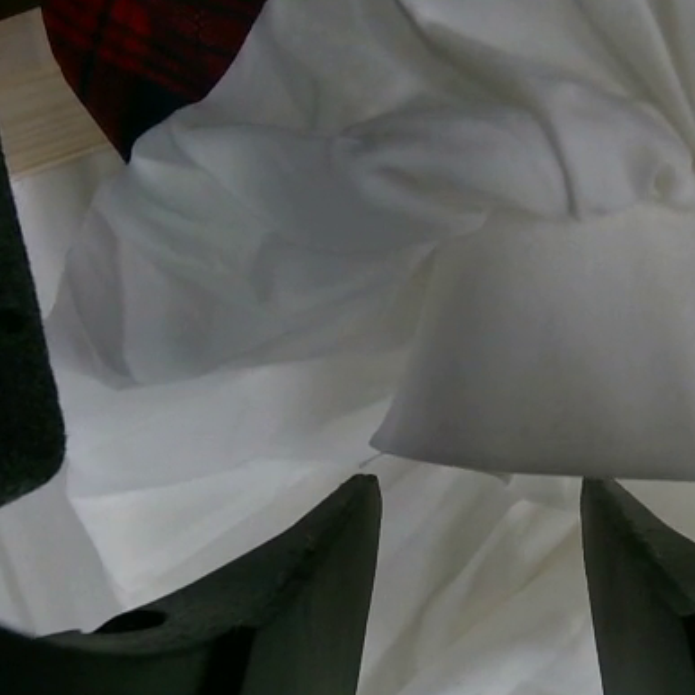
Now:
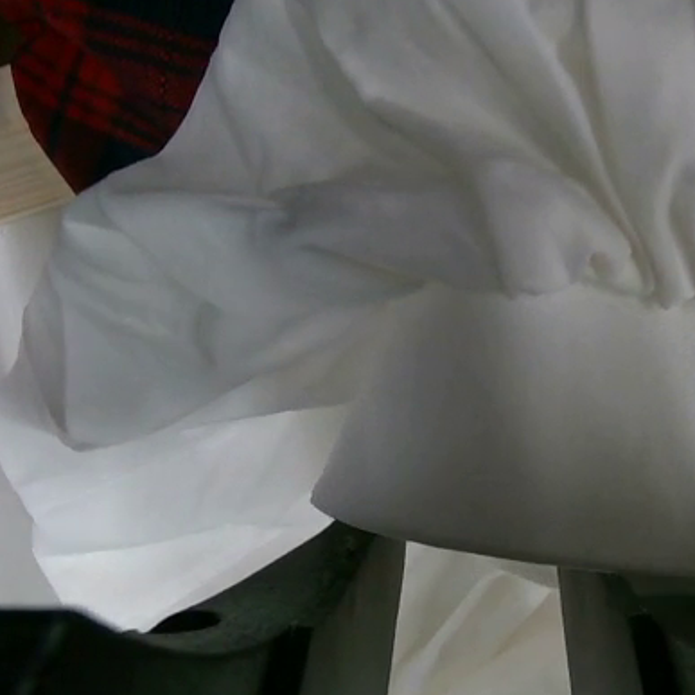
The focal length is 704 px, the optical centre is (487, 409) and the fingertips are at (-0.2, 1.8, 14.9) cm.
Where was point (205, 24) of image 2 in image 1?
out of view
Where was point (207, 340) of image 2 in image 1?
[266, 277]
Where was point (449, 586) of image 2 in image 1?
[481, 517]
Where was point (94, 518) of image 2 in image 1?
[129, 458]
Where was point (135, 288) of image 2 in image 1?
[196, 226]
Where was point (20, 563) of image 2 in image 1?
[57, 504]
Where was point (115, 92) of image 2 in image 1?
[147, 32]
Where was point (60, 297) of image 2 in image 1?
[116, 236]
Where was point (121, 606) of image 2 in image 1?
[151, 546]
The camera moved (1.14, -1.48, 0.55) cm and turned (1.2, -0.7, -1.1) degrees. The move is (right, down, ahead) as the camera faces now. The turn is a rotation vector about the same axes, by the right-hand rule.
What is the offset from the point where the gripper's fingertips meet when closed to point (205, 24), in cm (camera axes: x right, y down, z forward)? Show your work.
Same point in image 1: out of view, so can't triangulate
Depth ≈ 16.8 cm
Right of the camera = (x - centre x) · depth / focal length = (205 - 487) · 16.8 / 704 = -6.7 cm
Down from the camera = (y - centre y) · depth / focal length = (24 - 409) · 16.8 / 704 = -9.2 cm
Offset = (right, down, depth) - fingertips = (-6.7, -9.2, 16.8) - (-0.2, 1.8, 14.9) = (-6.5, -11.0, 1.9) cm
Between the fingers? no
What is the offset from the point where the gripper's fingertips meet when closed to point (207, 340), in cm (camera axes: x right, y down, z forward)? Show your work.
Same point in image 1: (266, 277)
Lens distortion: small
With the camera's turn undone = (266, 277) rotated by (-1.2, 0.7, 1.1) degrees = (279, 289)
Disparity in x = 279 - 207 = 72 px
Pixels from centre = 279 - 487 = -208 px
Depth = (focal length · move right - pixels from centre · move ahead) / disparity = (704 · 1.14 - (-208) · 0.55) / 72 = (802.56 - (-114.4)) / 72 = 916.96 / 72 = 12.7 cm
Right of the camera = (x - centre x) · depth / focal length = (207 - 487) · 12.7 / 704 = -5.1 cm
Down from the camera = (y - centre y) · depth / focal length = (340 - 409) · 12.7 / 704 = -1.2 cm
Offset = (right, down, depth) - fingertips = (-5.1, -1.2, 12.7) - (-0.2, 1.8, 14.9) = (-4.9, -3.0, -2.2) cm
Between the fingers? no
